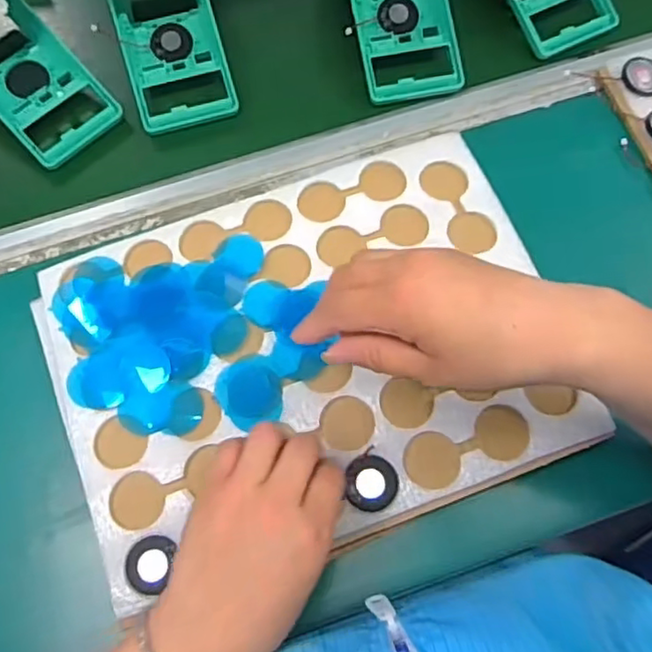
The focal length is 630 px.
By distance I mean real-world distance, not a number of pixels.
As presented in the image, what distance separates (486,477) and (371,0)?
1.345ft

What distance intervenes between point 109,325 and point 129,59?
0.800 ft

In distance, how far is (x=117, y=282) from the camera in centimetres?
43.4

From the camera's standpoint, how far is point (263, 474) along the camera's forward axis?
1.042 ft

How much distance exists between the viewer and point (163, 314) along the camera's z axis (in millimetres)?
425

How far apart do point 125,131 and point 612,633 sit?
48.7 centimetres

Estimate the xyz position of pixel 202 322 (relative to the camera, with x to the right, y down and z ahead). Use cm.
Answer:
(-8.3, -0.2, 42.3)

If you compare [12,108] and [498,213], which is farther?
[12,108]

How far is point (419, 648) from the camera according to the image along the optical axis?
0.26 meters

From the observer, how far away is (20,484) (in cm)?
58.2

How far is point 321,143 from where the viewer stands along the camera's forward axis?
1.688 ft

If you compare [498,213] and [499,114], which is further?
[499,114]

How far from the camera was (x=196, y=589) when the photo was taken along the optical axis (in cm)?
29.4

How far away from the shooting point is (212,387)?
1.329 feet

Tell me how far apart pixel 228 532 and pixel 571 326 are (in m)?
0.18

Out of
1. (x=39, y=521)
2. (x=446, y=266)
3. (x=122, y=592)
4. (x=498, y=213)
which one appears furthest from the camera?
(x=39, y=521)

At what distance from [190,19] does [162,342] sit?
30.9 cm

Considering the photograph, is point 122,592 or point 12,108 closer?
point 122,592

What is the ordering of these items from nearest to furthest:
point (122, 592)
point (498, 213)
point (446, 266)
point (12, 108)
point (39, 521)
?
point (446, 266)
point (122, 592)
point (498, 213)
point (12, 108)
point (39, 521)

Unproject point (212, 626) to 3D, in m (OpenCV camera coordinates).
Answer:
(-0.052, 0.137, 0.287)

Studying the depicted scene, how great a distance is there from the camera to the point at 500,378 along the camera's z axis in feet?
0.92

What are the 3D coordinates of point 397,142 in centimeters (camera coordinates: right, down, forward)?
(5.8, -14.9, 51.1)

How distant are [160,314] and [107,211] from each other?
5.09 inches
